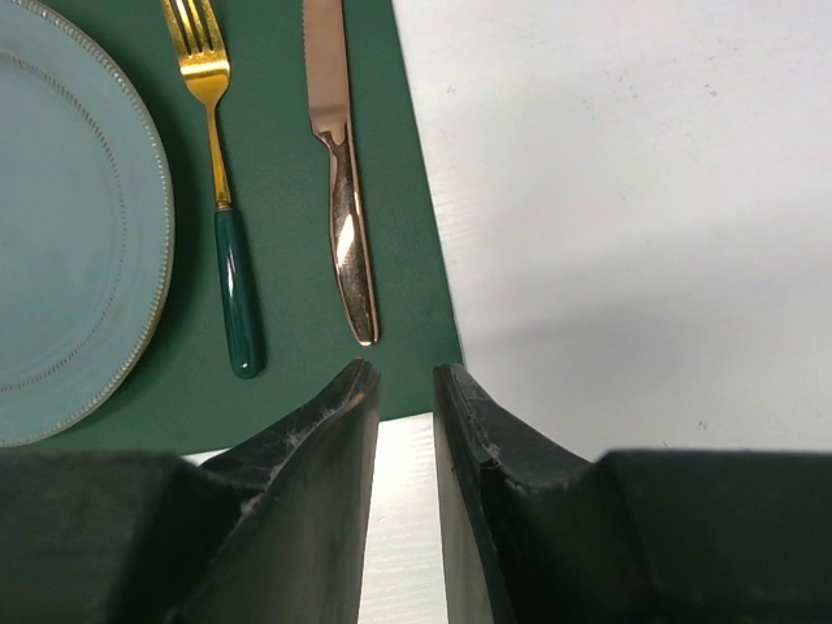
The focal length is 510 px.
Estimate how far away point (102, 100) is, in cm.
23.3
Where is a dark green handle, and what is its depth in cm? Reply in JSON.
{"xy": [241, 312], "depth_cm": 24.2}
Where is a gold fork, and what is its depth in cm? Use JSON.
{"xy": [195, 33], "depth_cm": 23.6}
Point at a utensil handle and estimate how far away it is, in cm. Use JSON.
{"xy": [347, 237], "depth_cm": 23.9}
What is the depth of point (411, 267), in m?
0.243
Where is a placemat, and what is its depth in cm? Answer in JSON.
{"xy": [183, 403], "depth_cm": 25.8}
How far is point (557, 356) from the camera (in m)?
0.241
